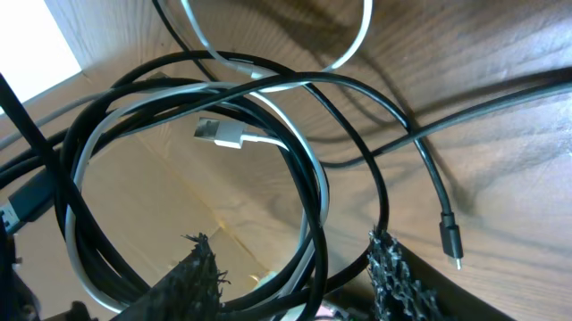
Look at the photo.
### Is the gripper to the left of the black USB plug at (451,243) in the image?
Yes.

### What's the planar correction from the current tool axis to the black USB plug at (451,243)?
Right 10.0 cm, down 4.6 cm.

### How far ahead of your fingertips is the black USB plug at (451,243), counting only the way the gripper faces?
6.4 cm.

